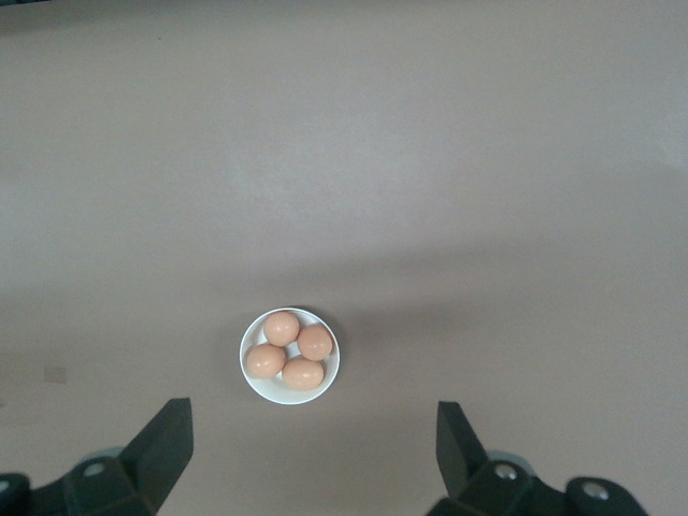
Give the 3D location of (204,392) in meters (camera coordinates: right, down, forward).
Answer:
(-0.187, 0.176, 0.547)

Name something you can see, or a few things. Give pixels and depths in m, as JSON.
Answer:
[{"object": "bowl", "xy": [289, 356], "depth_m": 0.519}]

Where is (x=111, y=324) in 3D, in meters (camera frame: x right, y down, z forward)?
(-0.306, 0.084, 0.538)

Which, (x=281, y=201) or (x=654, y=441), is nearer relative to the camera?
(x=281, y=201)

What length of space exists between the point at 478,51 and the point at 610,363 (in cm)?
43.2

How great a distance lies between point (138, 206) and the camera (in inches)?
20.47

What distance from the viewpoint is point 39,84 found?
504 mm

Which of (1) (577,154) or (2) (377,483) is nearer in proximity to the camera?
(1) (577,154)

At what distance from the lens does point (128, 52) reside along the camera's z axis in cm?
49.9

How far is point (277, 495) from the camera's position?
1.850 feet

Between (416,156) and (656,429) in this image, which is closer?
(416,156)

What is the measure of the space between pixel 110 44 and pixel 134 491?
0.557 metres

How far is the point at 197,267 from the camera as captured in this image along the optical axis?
528 millimetres

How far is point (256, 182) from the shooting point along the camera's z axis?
51.6cm

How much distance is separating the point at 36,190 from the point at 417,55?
50.3 centimetres

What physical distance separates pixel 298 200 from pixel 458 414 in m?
0.414

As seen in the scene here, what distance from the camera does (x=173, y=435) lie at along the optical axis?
0.437 feet

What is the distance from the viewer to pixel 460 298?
1.743ft
